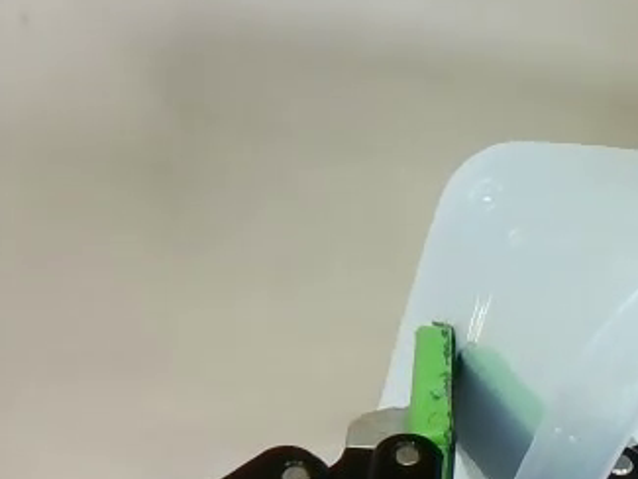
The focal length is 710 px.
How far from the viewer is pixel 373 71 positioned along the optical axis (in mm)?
356

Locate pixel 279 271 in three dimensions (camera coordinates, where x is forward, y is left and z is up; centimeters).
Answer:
(38.3, 2.1, -1.7)

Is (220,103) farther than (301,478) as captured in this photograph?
Yes

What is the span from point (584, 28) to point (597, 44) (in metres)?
0.01

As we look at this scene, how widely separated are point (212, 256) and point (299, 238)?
4.7 cm

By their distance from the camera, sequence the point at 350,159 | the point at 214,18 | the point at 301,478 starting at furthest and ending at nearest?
1. the point at 350,159
2. the point at 214,18
3. the point at 301,478

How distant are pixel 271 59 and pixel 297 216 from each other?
0.08 metres

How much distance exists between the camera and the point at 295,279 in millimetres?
387

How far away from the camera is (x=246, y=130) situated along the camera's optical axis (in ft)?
1.15

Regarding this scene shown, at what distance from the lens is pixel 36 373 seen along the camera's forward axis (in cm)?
36.8

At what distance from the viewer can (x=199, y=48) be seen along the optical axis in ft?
1.09

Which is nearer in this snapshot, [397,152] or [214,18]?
[214,18]

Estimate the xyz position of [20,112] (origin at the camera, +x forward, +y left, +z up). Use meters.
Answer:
(0.321, 0.145, 0.058)

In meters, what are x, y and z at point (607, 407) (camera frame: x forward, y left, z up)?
(0.102, -0.044, -0.027)

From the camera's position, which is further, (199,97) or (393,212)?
(393,212)

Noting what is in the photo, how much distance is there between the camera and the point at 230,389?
15.77 inches

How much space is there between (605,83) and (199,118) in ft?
0.78

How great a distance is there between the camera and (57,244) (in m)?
0.35

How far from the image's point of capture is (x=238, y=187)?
14.21 inches

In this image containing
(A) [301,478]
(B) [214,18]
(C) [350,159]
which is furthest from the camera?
(C) [350,159]

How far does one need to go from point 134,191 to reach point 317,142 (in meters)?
0.10

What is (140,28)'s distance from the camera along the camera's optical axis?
32.1 cm

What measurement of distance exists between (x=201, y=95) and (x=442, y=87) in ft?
0.42
